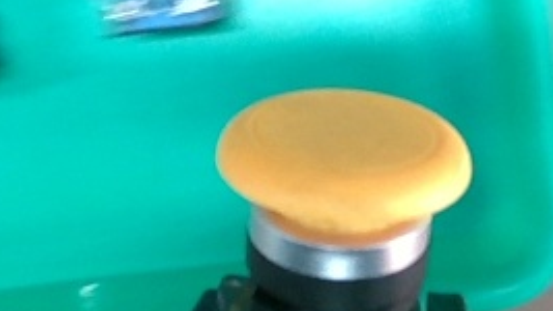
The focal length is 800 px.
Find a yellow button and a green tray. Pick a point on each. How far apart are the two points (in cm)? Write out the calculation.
Yellow button: pixel (348, 168), depth ≈ 12.4 cm
Green tray: pixel (36, 212), depth ≈ 27.7 cm
Difference across the image ≈ 12.2 cm
Depth difference = 27.7 - 12.4 = 15.3 cm
Total distance = √(difference across the image² + depth difference²) = √(12.2² + 15.3²) = 19.6 cm
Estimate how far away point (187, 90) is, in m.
0.277
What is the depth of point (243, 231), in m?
0.280
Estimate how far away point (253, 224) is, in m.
0.126
